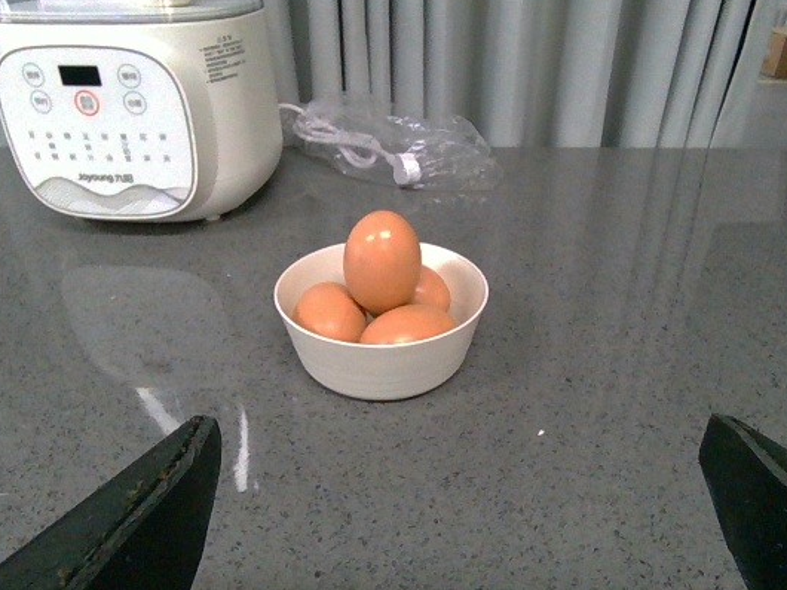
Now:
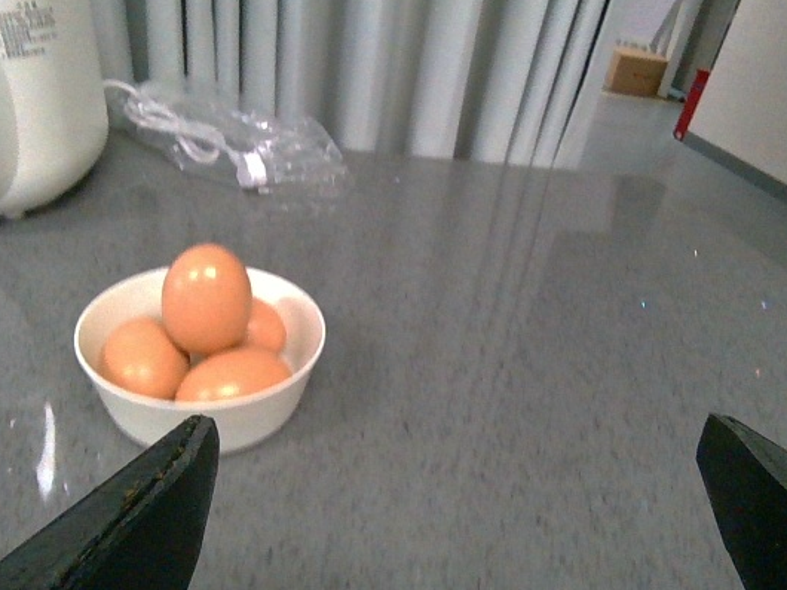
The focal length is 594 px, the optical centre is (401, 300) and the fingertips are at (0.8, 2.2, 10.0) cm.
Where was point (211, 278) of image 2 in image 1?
[386, 239]
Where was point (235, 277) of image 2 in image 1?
[407, 238]
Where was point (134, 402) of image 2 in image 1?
[326, 344]
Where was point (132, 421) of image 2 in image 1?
[322, 366]
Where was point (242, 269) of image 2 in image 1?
[413, 233]
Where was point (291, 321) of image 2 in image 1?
[455, 283]
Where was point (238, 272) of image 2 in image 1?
[409, 235]
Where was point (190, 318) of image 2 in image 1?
[369, 277]
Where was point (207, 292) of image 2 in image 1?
[383, 251]
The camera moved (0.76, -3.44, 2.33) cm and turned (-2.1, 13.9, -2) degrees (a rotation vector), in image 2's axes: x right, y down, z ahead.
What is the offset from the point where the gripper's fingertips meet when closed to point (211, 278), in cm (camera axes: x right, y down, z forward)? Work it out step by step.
Match in image 1: (386, 239)
Lens distortion: small
Corrected for the turn = (386, 239) rotated by (2.1, -13.9, 2) degrees = (240, 211)
Disparity in y = 211 − 278 = -67 px
Pixels from centre = 211 − 300 = -89 px
Depth = (focal length × move down − pixels from centre × move ahead) / disparity = (594 × (-3.44) − (-89) × 2.33) / (-67) = (-2043.36 − (-207.37)) / (-67) = -1835.99 / (-67) = 27.4 cm
Right of the camera = (x − centre x) × depth / focal length = (211 − 401) × 27.4 / 594 = -8.8 cm
Down from the camera = (y − centre y) × depth / focal length = (278 − 300) × 27.4 / 594 = -1.0 cm
From the fingertips = (right, down, depth) − fingertips = (-8.8, -1.0, 27.4) − (0.8, 2.2, 10.0) = (-9.6, -3.2, 17.4) cm
Is that point where the fingertips would close? no
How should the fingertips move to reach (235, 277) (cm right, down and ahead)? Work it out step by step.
Match in image 1: (407, 238)
Lens distortion: small
Corrected for the turn = (407, 238) rotated by (2.1, -13.9, 2) degrees = (263, 211)
Disparity in y = 211 − 277 = -66 px
Pixels from centre = 211 − 300 = -89 px
Depth = (focal length × move down − pixels from centre × move ahead) / disparity = (594 × (-3.44) − (-89) × 2.33) / (-66) = (-2043.36 − (-207.37)) / (-66) = -1835.99 / (-66) = 27.8 cm
Right of the camera = (x − centre x) × depth / focal length = (235 − 401) × 27.8 / 594 = -7.8 cm
Down from the camera = (y − centre y) × depth / focal length = (277 − 300) × 27.8 / 594 = -1.1 cm
From the fingertips = (right, down, depth) − fingertips = (-7.8, -1.1, 27.8) − (0.8, 2.2, 10.0) = (-8.6, -3.3, 17.8) cm
Is that point where the fingertips would close? no
